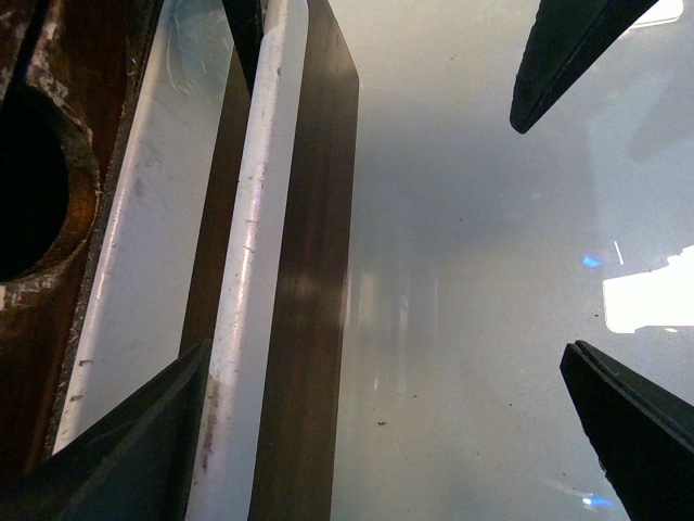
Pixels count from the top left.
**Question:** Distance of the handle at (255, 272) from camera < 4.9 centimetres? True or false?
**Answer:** false

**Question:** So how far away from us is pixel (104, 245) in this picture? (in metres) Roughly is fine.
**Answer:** Roughly 0.10 metres from the viewpoint.

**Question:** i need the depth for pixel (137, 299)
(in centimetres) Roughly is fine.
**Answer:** Looks like 10 centimetres.

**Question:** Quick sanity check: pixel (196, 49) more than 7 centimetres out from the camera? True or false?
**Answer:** true

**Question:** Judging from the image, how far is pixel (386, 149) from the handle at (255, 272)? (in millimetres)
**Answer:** 221 millimetres

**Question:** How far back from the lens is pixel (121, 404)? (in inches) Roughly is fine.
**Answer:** 3 inches or so.

